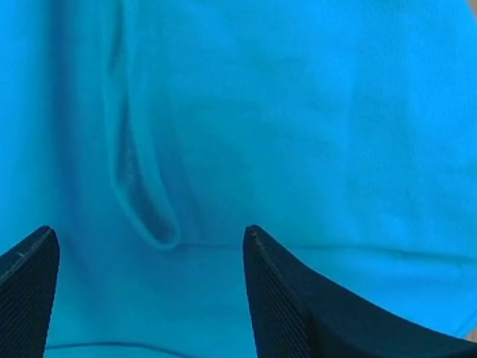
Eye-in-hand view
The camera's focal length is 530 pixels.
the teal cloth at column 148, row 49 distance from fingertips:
2.2 inches
